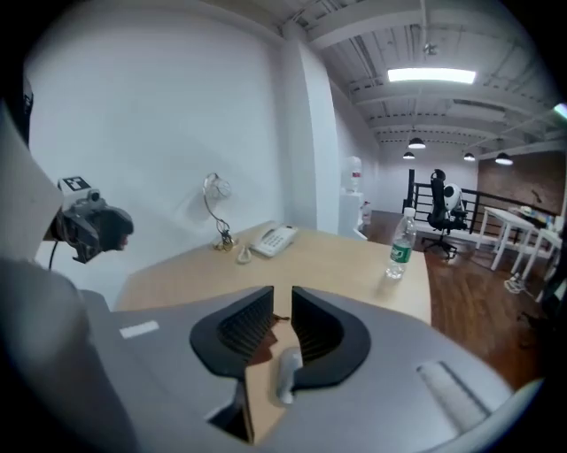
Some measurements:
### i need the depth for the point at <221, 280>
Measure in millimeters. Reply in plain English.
The point at <221, 280> sits 438mm from the camera.

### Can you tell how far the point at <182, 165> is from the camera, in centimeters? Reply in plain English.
The depth of the point at <182, 165> is 57.2cm.

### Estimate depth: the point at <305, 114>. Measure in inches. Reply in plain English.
The camera sees the point at <305, 114> at a depth of 35.8in.

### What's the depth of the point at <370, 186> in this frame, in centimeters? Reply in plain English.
From the lens, the point at <370, 186> is about 387.4cm away.

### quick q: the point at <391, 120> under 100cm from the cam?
No.

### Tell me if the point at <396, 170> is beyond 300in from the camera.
No.

